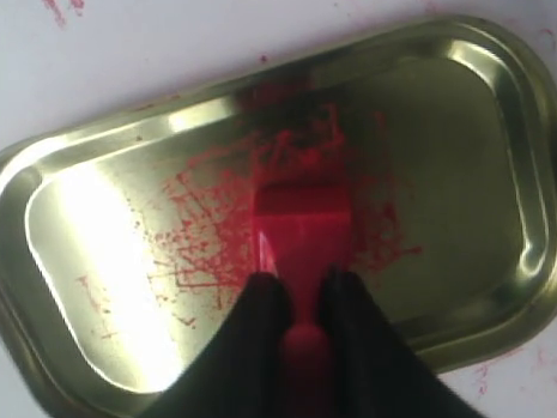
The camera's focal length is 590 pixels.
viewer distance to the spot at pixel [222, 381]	8 cm
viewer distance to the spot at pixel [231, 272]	15 cm
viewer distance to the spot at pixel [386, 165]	14 cm
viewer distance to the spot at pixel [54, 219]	14 cm
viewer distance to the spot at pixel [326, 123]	13 cm
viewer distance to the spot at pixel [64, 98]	13 cm
